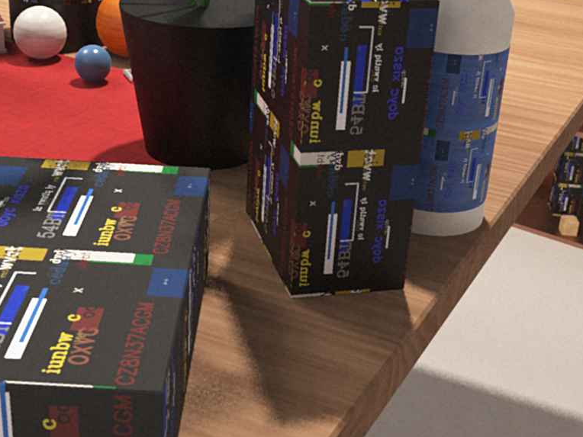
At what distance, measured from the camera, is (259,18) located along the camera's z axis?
0.539m

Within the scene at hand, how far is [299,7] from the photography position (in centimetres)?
46.4

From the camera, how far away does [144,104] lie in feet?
2.109

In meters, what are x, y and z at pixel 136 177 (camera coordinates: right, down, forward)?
(-0.076, -0.020, 0.493)

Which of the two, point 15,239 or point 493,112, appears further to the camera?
point 493,112

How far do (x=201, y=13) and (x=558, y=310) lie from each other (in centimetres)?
140.0

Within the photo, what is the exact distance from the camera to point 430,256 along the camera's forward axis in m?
0.564

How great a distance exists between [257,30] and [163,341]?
0.235 metres

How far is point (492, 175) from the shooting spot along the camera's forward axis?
67.7 centimetres

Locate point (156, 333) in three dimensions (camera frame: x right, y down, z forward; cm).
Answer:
(-4.9, 4.2, 36.8)

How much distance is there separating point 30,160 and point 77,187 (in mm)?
41

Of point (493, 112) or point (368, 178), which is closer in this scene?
point (368, 178)

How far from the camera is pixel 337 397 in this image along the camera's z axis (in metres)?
0.439

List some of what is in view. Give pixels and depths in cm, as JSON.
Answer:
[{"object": "box", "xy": [338, 135], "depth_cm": 47.9}, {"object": "ball", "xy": [40, 32], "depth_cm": 81.4}]

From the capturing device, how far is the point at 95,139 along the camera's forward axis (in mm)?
688

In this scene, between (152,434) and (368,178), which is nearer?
(152,434)

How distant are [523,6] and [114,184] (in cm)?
75.4

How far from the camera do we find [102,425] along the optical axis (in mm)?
342
